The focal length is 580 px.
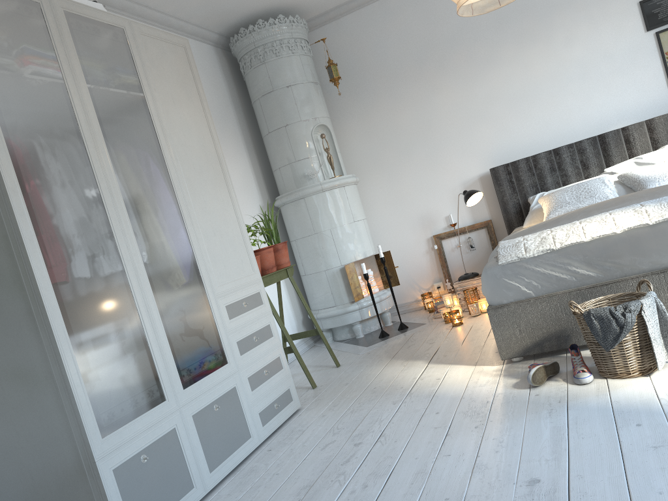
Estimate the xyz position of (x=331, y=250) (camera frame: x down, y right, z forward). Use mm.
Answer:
(-85, -19, 4792)

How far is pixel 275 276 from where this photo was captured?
12.9ft

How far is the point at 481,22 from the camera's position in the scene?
4.80 meters

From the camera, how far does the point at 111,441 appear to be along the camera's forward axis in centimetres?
207

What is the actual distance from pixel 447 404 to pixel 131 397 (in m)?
1.70

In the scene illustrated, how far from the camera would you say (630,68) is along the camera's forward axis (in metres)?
4.46

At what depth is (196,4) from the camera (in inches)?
168

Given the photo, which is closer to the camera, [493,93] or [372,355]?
[372,355]

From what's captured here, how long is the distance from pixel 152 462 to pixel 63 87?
2.85 metres

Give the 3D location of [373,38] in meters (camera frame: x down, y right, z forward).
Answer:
(-1.98, 0.35, 5.14)

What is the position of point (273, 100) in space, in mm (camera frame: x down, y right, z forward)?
(-1337, -501, 4804)

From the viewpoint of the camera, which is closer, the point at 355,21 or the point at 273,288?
the point at 273,288

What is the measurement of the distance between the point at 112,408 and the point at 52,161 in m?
1.54

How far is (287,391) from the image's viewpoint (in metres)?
3.23

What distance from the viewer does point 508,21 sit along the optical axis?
4724mm

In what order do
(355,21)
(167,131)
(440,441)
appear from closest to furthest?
(440,441) < (167,131) < (355,21)

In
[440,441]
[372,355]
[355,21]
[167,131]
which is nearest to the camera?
[440,441]

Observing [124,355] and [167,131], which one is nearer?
[167,131]

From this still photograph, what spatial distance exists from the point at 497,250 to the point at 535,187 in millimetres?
1954

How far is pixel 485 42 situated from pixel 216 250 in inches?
125

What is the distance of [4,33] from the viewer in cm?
379

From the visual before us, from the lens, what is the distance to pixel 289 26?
15.7ft

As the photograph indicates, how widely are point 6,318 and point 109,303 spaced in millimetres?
1307
